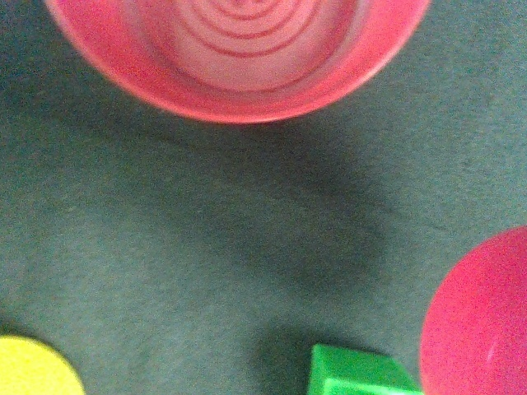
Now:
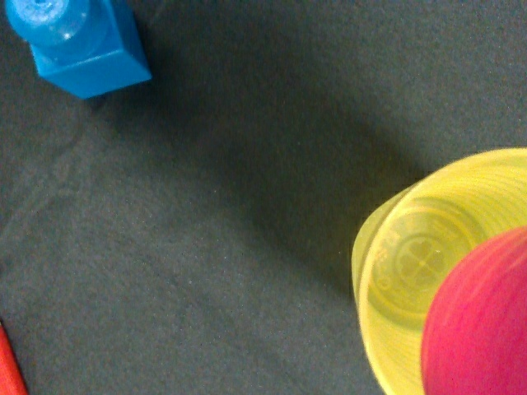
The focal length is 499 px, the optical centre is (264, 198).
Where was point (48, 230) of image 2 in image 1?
out of view
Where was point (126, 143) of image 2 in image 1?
out of view
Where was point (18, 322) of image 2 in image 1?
out of view
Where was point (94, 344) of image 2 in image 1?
out of view
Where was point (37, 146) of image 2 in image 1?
out of view
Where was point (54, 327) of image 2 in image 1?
out of view
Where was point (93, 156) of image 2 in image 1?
out of view
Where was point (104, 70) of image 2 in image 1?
out of view
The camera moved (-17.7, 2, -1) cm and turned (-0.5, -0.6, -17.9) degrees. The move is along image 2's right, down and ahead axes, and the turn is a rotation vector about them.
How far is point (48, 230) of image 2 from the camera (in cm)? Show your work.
In image 1: out of view, so can't triangulate
Depth by eye ≈ 21.0 cm
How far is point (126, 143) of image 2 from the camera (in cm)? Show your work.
In image 1: out of view, so can't triangulate
Depth by eye ≈ 20.9 cm
